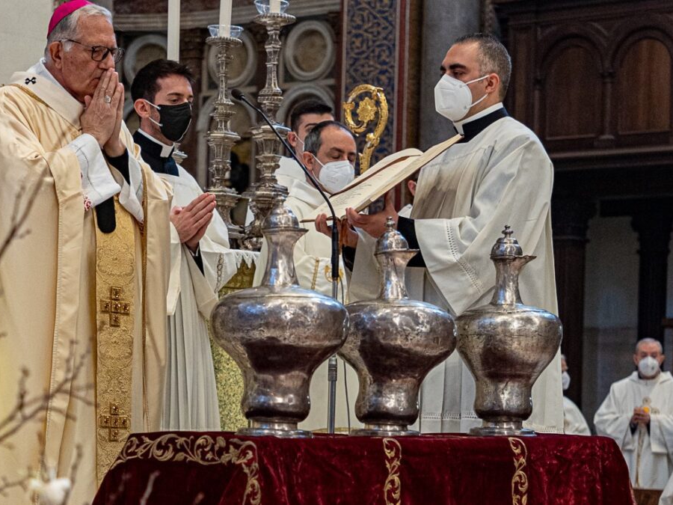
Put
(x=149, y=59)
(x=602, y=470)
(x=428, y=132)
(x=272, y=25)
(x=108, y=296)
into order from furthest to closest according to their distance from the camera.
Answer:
(x=149, y=59)
(x=428, y=132)
(x=272, y=25)
(x=108, y=296)
(x=602, y=470)

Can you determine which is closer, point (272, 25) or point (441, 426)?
point (441, 426)

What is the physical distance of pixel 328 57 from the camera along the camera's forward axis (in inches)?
467

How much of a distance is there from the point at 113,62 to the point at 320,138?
171 cm

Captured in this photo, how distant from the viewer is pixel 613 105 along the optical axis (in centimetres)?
1122

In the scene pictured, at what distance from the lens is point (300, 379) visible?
2794 mm

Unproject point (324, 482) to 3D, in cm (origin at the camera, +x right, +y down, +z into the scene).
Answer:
(-3, 47, 263)

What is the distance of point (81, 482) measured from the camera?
12.3 feet

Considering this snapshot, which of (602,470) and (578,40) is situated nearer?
(602,470)

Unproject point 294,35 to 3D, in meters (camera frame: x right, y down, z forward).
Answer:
(-0.39, -2.05, 12.10)

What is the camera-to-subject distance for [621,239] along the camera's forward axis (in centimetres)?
1345

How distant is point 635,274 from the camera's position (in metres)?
13.3

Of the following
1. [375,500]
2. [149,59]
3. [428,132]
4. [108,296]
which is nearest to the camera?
[375,500]

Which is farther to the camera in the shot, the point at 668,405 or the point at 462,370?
the point at 668,405

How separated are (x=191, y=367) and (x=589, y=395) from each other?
9.41 m

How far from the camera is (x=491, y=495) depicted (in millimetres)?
2968

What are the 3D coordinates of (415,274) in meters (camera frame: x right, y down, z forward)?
(0.26, 0.07, 4.17)

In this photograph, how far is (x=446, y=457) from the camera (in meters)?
2.87

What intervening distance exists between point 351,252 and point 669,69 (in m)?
7.42

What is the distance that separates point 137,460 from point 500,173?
1802mm

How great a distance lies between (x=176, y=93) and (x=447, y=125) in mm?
5565

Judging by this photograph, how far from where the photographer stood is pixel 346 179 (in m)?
4.90

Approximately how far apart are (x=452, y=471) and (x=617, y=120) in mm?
8767
